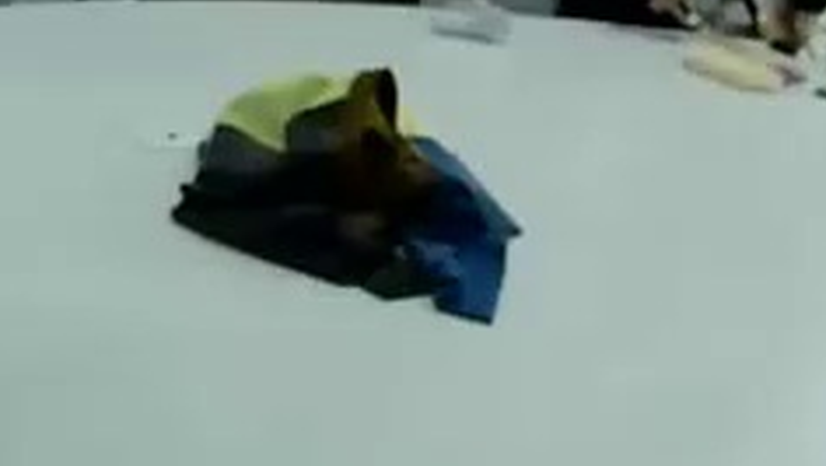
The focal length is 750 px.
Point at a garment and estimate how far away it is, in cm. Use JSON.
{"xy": [316, 180], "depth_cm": 46.2}
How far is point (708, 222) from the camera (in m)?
0.644
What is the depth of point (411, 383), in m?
0.371
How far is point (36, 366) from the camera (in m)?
0.319
